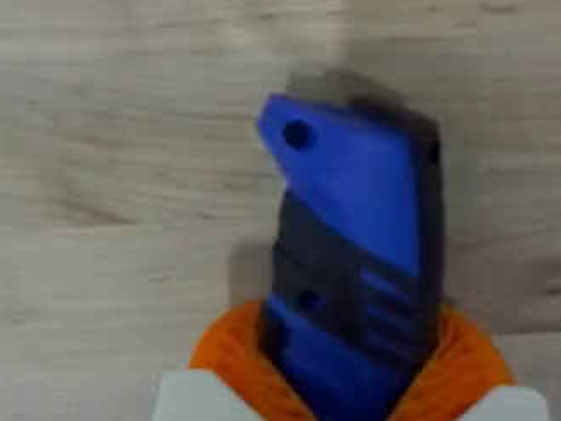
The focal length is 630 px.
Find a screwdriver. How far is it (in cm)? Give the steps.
Position in the image: (353, 194)
Endpoints: (266, 309), (442, 302)
Span in pixels = √((442 − 266)² + (309 − 302)²) = 176 px
Real span ≈ 5.2 cm
Distance = focal length × real span / span in pixels = 630 × 5.2 / 176 = 18.6 cm
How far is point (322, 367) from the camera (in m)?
0.182
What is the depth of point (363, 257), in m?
0.176
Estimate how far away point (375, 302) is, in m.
0.178
